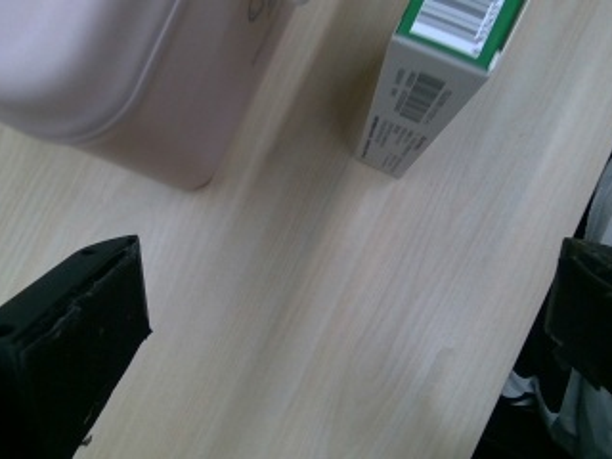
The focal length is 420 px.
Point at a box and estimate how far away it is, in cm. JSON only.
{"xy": [452, 33], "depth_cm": 10.6}
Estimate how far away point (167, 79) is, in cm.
14.3
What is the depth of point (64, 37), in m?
0.106
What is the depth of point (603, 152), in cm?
24.3
